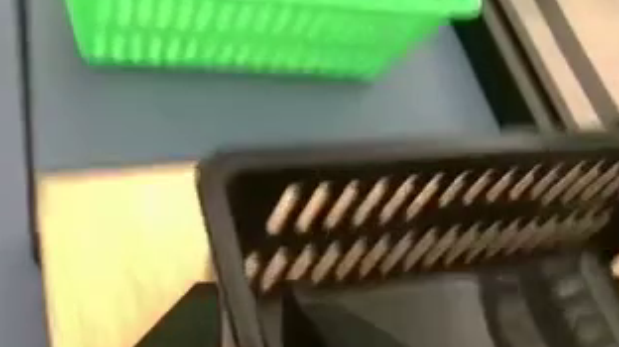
Along the camera's viewing axis, the point at (423, 290) is eighteen centimetres out.
The camera sees the point at (526, 318) at a depth of nineteen centimetres.
Ranking the point at (421, 80) and the point at (481, 286) by depth, the farther comes out as the point at (421, 80).
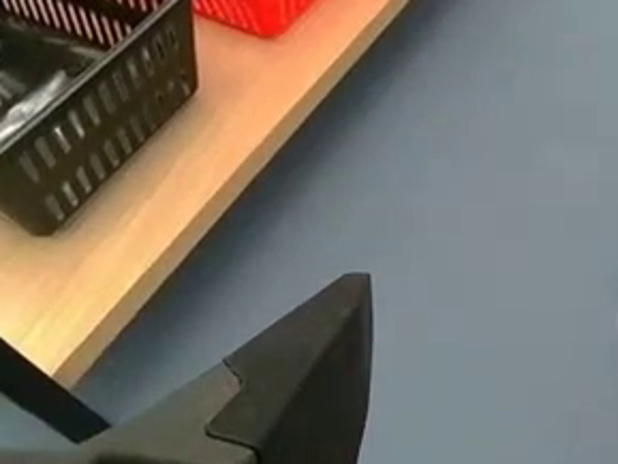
Along the camera's viewing axis, the point at (561, 20) is thirty-six centimetres out.
The camera sees the point at (454, 52) at a depth of thirty-six centimetres.
Ranking the point at (5, 69) and the point at (39, 366) by depth, the farther comes out as the point at (5, 69).
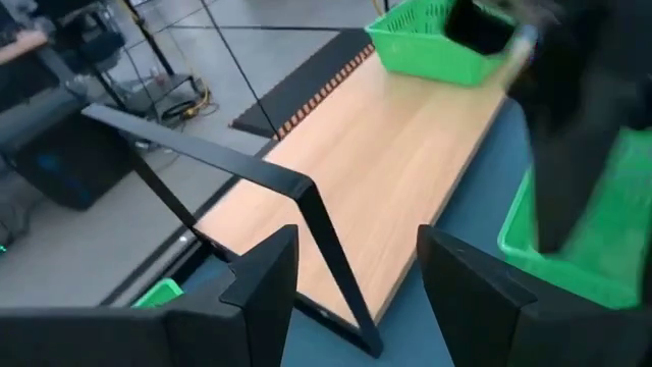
Along the camera's viewing axis, the point at (76, 281) is one hundred sixty-three centimetres out.
The camera sees the point at (241, 18) at a depth of four hundred eight centimetres.
Ranking the point at (93, 30) and the point at (387, 218) by depth, the farther comes out as the point at (93, 30).
